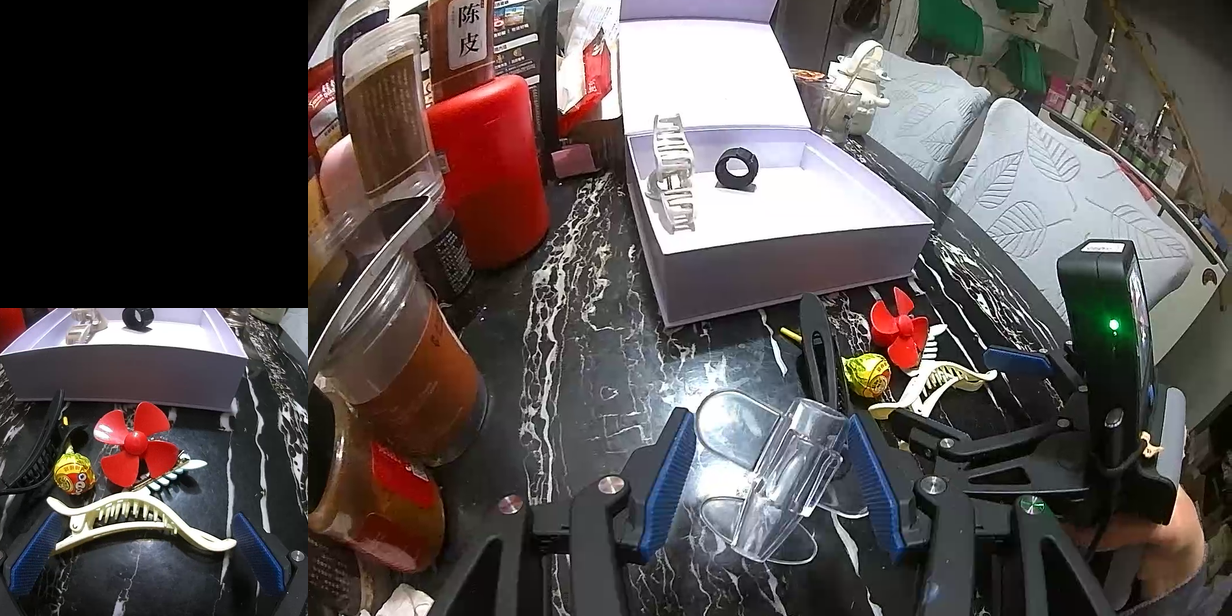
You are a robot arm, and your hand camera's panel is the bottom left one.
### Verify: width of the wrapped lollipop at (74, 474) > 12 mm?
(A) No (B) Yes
B

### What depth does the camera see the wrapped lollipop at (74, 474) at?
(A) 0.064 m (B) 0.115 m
B

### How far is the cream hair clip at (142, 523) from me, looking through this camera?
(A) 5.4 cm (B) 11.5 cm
B

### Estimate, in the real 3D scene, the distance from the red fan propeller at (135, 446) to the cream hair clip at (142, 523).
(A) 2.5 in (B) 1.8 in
B

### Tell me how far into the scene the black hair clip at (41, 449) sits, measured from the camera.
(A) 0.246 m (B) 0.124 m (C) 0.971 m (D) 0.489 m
B

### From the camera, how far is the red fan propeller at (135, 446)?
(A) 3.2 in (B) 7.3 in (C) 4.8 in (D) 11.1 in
C

